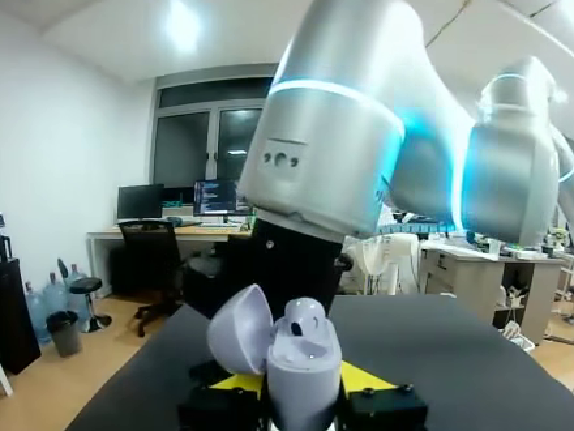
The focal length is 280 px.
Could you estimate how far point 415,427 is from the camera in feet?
0.19

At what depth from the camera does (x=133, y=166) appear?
291.6cm

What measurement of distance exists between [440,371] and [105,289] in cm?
304.8

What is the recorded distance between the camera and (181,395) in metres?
0.27

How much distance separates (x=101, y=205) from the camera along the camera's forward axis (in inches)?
94.60

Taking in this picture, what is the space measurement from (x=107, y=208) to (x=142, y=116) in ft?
4.11

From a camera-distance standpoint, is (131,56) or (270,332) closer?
(270,332)

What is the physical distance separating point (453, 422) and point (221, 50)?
303.1 cm

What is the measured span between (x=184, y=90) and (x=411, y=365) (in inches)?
140.94

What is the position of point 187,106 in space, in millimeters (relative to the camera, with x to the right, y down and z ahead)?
(-1220, -1374, 3049)

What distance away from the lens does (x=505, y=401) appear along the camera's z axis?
0.21 meters

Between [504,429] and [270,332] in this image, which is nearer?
[270,332]

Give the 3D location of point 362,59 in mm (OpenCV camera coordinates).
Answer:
(42, -94, 139)

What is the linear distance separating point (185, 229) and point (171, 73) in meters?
1.95

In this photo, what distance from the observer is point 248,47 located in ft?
7.74

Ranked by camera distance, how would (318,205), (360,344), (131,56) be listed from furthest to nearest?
(131,56) → (360,344) → (318,205)

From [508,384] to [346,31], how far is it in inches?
17.93

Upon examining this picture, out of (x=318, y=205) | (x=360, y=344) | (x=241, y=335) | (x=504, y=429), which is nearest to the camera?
(x=241, y=335)

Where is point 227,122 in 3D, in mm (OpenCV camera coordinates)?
(-689, -1100, 3028)

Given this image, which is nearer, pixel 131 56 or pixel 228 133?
pixel 131 56

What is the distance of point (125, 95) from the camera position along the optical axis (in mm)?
2630

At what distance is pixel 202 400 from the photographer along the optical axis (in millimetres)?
67

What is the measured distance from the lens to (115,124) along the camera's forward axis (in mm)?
2534
